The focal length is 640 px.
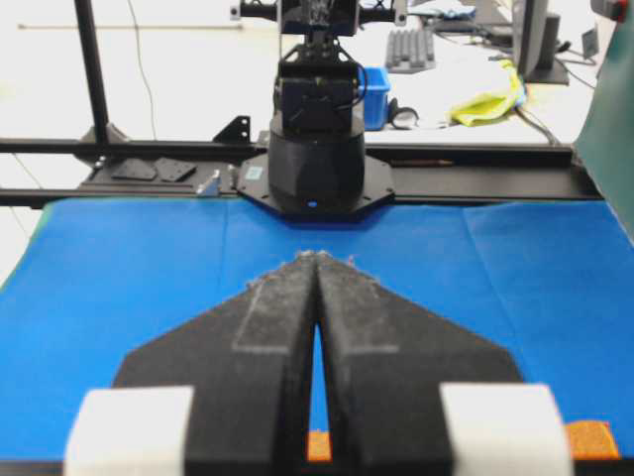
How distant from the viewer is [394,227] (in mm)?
711

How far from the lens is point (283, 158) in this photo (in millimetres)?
685

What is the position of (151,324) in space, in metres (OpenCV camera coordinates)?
(-0.144, 0.069, 0.574)

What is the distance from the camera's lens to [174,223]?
0.715m

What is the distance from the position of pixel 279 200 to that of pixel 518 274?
262mm

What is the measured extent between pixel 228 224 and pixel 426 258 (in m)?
0.219

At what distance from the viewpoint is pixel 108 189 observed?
774 mm

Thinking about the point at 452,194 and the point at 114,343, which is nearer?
the point at 114,343

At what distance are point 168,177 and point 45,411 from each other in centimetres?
36.9

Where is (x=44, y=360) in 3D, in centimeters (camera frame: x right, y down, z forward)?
(-22.4, 9.4, 53.6)

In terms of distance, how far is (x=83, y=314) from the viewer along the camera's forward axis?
1.922 feet

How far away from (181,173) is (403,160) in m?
0.283

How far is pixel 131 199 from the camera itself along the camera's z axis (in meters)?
0.755

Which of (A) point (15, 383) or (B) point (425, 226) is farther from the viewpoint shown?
(B) point (425, 226)

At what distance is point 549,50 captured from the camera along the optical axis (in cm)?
130.0

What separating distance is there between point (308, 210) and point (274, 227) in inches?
1.71

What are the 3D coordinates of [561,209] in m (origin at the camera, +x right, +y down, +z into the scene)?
(0.285, -0.043, 0.740)

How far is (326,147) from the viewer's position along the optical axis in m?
0.664

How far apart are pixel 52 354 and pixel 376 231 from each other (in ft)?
1.141

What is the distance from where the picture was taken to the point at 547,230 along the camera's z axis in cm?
70.6
